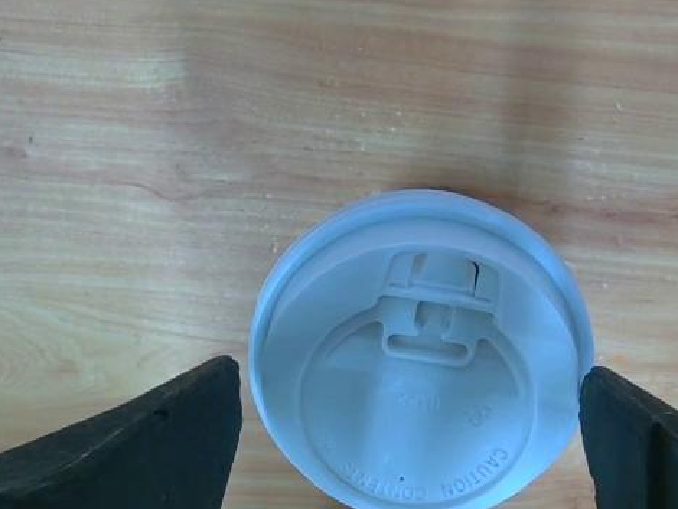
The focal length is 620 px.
Q1. Could you tell me how far to the left or right the white lid is from the fingers?
A1. right: 0.3 centimetres

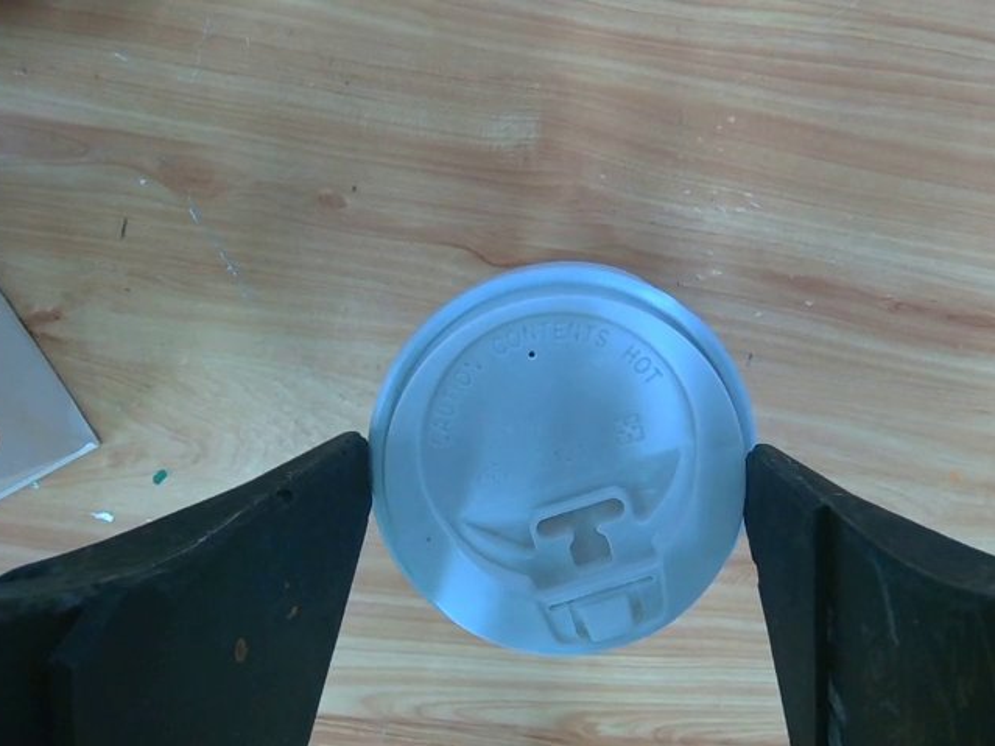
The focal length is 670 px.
Q2. Could you tell me how far to the left or right the white lid is from the fingers?
A2. right: 0.2 centimetres

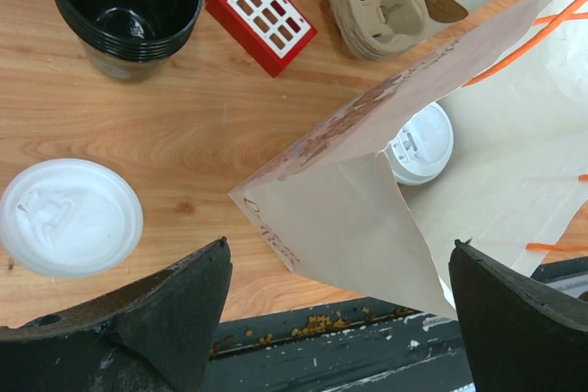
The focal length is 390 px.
Q3. Could you tell me how far to the left or right the red block is from the fingers?
A3. left: 9.0 centimetres

